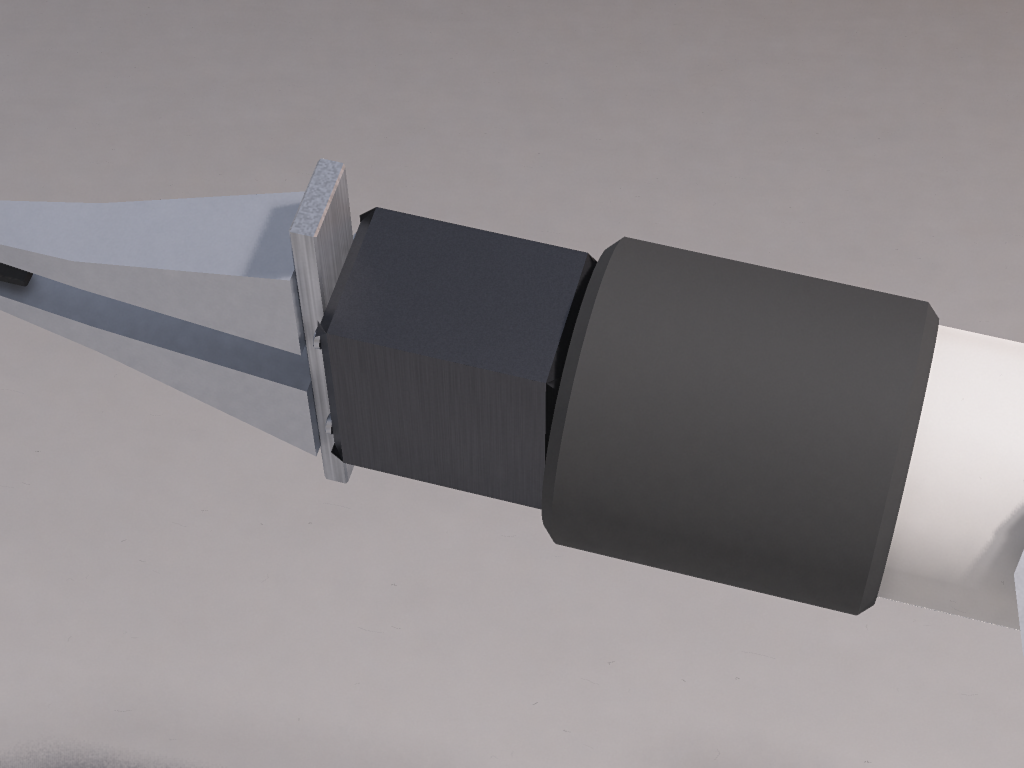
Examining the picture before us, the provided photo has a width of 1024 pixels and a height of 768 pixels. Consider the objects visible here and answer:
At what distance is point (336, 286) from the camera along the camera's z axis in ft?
1.55

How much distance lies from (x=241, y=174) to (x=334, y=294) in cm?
108.5

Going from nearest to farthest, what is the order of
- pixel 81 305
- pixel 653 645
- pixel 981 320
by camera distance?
pixel 81 305 → pixel 653 645 → pixel 981 320

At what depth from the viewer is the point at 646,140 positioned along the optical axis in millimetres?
1689

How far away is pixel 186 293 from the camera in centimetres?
47.9

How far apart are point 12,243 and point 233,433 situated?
1.846 feet

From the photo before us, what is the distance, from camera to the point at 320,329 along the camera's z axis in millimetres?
466

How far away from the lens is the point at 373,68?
6.307 feet

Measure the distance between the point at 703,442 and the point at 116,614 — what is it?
1.500ft

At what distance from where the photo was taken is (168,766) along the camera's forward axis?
2.443 ft

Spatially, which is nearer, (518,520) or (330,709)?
(330,709)

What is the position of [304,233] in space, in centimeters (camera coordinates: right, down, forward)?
(-4.2, -3.1, 45.0)

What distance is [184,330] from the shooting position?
1.656 feet

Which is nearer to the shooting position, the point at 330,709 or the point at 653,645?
the point at 330,709

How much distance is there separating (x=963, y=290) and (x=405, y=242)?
2.958 ft

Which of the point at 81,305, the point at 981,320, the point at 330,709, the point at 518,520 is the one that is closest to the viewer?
the point at 81,305

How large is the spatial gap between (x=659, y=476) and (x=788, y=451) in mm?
27

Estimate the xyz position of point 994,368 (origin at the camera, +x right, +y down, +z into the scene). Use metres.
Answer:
(0.099, -0.003, 0.455)

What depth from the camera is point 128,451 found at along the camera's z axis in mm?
1023

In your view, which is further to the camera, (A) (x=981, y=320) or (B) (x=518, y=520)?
(A) (x=981, y=320)

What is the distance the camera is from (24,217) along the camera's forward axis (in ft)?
1.62

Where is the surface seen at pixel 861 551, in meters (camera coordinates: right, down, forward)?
(0.071, 0.034, 0.449)

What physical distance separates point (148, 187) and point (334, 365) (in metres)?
1.05
